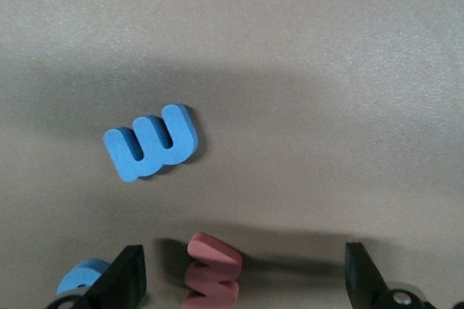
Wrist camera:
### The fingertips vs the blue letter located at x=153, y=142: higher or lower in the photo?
The fingertips are lower in the photo.

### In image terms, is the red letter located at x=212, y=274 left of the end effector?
Yes.

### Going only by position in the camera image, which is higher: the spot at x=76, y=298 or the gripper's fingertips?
In the camera image, the gripper's fingertips appear higher than the spot at x=76, y=298.

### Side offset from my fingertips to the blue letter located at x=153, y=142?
1.5 inches left or so.

